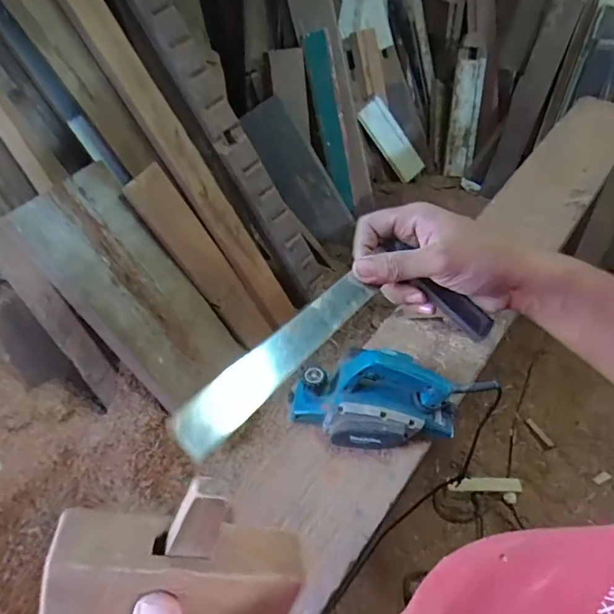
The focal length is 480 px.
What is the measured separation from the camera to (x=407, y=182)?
228.8 centimetres

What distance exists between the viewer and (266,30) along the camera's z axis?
163.5 centimetres

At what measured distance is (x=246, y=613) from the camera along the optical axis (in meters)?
0.233

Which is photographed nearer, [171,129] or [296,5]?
[171,129]

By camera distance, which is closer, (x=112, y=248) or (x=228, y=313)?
(x=112, y=248)

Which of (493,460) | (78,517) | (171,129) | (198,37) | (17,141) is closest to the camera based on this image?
(78,517)

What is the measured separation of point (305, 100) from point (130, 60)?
0.678m

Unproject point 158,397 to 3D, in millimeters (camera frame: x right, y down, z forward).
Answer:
(-346, 210, 1120)

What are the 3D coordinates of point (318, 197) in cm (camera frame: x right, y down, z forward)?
(3.9, -37.4, 164.4)

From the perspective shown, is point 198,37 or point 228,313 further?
point 198,37

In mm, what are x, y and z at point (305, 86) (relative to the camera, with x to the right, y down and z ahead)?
(-5, -735, 1603)

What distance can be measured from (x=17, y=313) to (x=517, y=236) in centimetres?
113.1

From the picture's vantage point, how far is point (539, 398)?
5.281 ft

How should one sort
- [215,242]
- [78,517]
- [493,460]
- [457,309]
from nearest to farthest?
[78,517]
[457,309]
[215,242]
[493,460]

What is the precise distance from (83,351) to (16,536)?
0.429 metres

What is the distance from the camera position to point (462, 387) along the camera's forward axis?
0.726 meters

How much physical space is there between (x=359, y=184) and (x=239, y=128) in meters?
0.595

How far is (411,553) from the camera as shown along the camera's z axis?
1258mm

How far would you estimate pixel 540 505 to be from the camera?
1.341 meters

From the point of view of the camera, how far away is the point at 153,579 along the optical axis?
21.1 centimetres

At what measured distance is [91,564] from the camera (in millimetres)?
204

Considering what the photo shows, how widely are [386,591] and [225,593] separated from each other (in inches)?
44.35

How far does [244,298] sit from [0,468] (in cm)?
70.5
